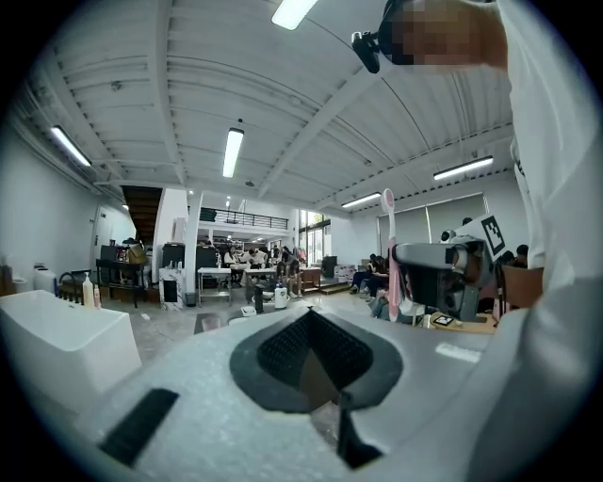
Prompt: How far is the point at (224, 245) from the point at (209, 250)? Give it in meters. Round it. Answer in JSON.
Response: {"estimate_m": 0.52}

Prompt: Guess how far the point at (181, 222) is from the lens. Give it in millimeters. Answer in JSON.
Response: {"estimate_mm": 3697}

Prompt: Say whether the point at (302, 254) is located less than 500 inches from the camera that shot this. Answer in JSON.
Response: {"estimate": true}

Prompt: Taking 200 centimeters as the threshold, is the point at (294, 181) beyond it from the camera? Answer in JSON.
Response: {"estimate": true}

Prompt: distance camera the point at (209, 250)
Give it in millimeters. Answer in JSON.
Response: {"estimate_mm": 3238}

